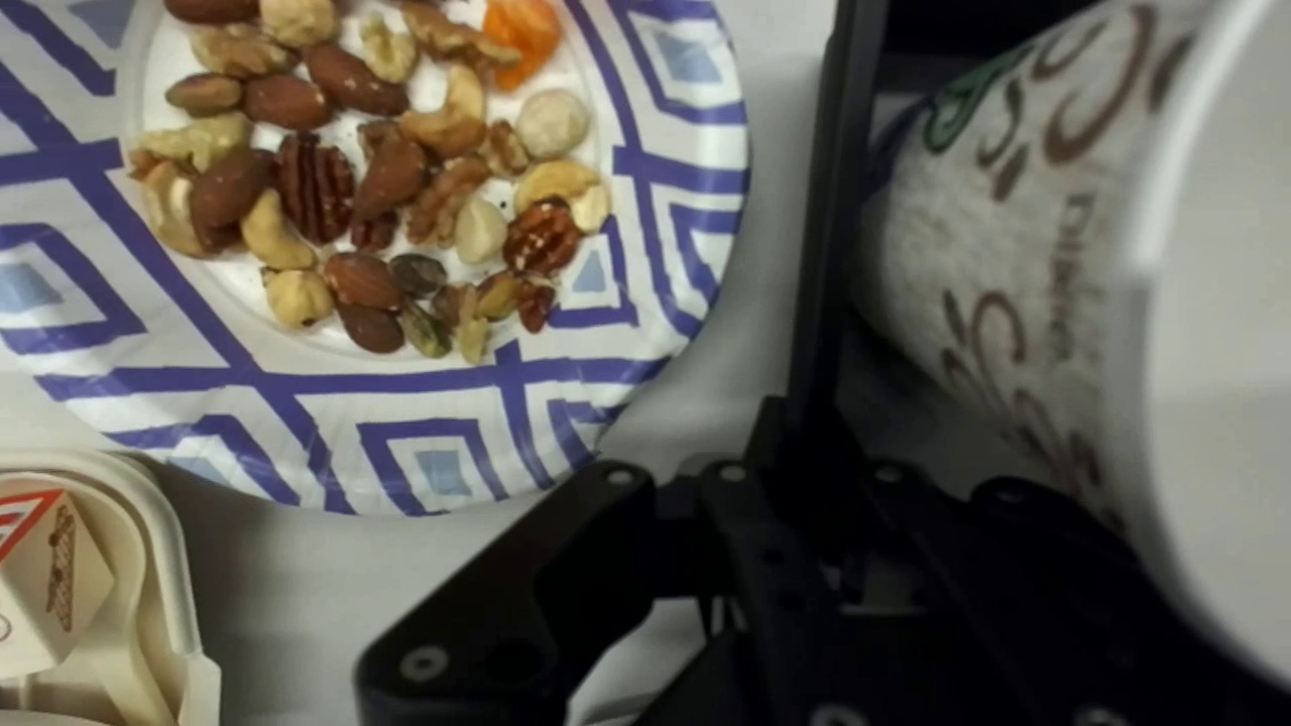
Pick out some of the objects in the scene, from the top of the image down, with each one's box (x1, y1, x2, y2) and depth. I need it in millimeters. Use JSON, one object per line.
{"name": "patterned paper plate", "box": [0, 0, 748, 515], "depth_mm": 157}
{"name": "walnut", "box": [400, 0, 522, 74], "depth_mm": 154}
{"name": "walnut", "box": [360, 12, 420, 84], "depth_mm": 157}
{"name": "walnut", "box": [191, 23, 300, 79], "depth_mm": 151}
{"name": "brown almond", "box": [306, 44, 409, 117], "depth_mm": 156}
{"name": "brown almond", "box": [164, 73, 243, 118], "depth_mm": 154}
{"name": "brown almond", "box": [244, 74, 333, 131], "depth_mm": 157}
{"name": "walnut", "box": [480, 120, 530, 179], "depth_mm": 167}
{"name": "walnut", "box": [277, 133, 355, 245], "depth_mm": 166}
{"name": "brown almond", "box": [354, 135, 428, 222], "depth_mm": 157}
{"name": "brown almond", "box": [190, 147, 274, 230], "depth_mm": 156}
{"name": "walnut", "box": [407, 155, 490, 248], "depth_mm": 167}
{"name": "cashew nut", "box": [240, 189, 317, 270], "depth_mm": 164}
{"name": "pecan nut", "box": [502, 201, 582, 275], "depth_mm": 173}
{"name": "brown almond", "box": [323, 252, 403, 312], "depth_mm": 172}
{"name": "cashew nut", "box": [265, 270, 335, 329], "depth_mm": 167}
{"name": "brown almond", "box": [336, 301, 405, 354], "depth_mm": 178}

